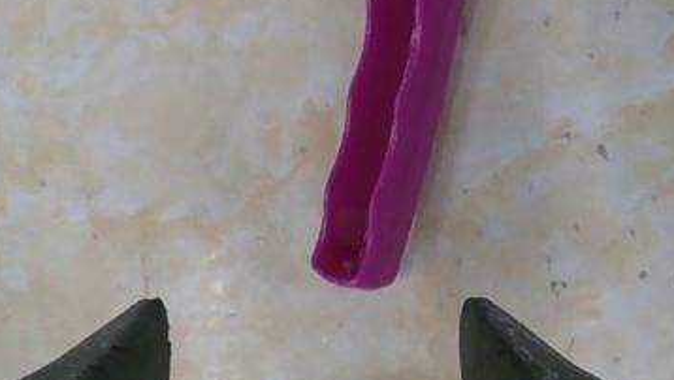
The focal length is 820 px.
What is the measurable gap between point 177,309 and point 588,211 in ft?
0.468

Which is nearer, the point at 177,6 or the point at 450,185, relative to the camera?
the point at 450,185

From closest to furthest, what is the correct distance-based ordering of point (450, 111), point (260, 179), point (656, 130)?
point (656, 130) → point (450, 111) → point (260, 179)

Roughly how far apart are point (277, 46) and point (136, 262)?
93 mm

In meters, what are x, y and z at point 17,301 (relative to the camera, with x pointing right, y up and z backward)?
(-0.123, -0.043, -0.312)

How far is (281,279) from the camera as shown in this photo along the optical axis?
10.69 inches

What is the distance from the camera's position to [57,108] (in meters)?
0.302

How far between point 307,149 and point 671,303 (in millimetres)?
119

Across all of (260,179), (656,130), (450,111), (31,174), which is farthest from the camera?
(31,174)

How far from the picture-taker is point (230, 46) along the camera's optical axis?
275 mm

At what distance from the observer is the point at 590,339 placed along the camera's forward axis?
237 millimetres

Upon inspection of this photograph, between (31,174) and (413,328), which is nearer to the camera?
(413,328)

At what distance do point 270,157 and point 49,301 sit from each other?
107 mm

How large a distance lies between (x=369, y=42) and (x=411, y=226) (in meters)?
0.059

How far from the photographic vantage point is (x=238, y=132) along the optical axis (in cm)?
27.5

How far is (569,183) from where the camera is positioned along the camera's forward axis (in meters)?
0.238

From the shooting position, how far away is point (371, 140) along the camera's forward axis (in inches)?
9.31

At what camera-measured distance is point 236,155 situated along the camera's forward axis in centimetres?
27.6

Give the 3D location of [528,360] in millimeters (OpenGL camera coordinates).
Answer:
(26, -23, -111)

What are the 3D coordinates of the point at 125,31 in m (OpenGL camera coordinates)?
(-0.075, 0.056, -0.290)

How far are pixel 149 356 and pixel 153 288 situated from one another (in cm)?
16.5

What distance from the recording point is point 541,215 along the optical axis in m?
0.241
